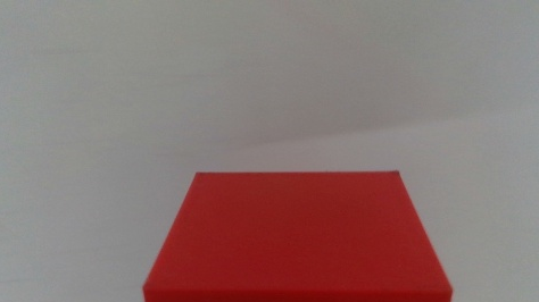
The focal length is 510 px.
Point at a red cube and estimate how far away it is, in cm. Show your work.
Location: (297, 287)
Opposite edges: (144, 290), (450, 290)
Apparent size = 450 - 144 = 306 px
Physical size ≈ 5.4 cm
Distance = focal length * physical size / apparent size = 510 * 5.4 / 306 = 9.0 cm
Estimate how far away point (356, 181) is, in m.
0.137
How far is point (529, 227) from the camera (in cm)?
19.3
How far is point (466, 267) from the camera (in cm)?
19.6
